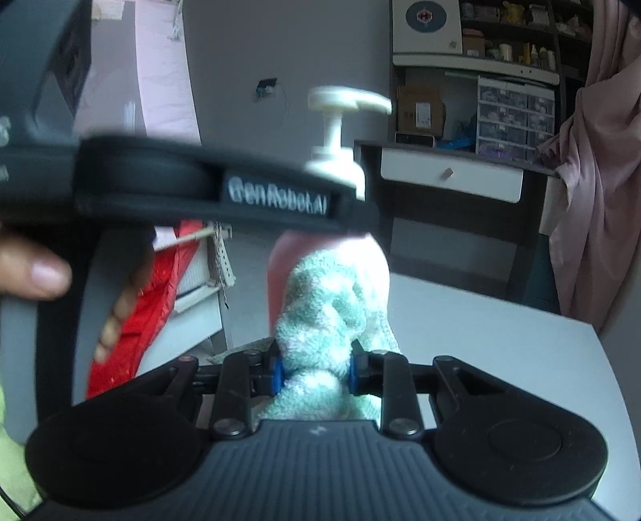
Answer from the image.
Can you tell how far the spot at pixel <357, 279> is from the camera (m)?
About 0.128 meters.
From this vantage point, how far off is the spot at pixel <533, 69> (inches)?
About 37.3 inches.
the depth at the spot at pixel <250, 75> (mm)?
Somewhere near 2148 millimeters.
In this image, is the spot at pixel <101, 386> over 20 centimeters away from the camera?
yes
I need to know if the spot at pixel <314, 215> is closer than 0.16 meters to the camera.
yes
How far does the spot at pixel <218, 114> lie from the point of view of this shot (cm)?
245.8 centimeters or so.
